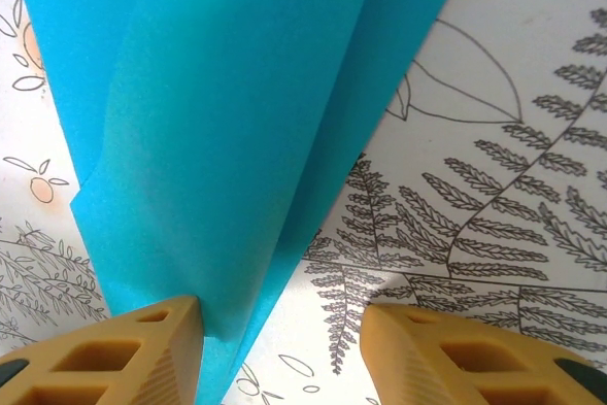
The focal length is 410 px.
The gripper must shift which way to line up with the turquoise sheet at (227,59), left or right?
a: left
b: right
a

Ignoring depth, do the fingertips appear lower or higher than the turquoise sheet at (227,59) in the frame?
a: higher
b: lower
b

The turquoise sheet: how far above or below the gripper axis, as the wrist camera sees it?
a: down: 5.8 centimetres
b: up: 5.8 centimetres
b

